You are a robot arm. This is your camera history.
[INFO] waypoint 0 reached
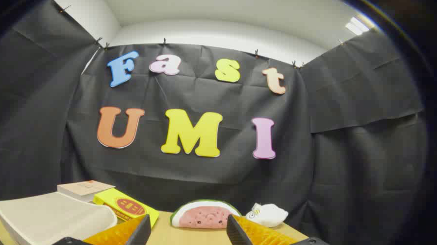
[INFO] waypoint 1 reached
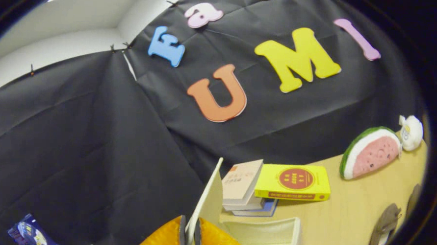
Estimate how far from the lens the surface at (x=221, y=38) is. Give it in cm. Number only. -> 76.4
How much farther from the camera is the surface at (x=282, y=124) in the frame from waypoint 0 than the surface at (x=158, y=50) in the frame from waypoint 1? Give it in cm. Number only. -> 15.0
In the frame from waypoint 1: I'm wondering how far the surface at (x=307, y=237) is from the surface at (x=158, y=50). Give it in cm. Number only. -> 132.1
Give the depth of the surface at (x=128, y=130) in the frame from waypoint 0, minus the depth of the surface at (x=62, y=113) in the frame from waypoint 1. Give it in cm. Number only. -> 32.8
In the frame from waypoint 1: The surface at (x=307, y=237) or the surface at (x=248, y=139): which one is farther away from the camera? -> surface at (x=248, y=139)
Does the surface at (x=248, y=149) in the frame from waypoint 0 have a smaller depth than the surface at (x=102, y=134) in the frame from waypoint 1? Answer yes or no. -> No
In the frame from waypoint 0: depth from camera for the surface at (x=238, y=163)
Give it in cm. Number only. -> 93.8
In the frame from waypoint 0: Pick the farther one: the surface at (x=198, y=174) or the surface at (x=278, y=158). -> surface at (x=278, y=158)
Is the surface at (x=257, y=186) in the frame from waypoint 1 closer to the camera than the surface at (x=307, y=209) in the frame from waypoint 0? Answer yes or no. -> Yes
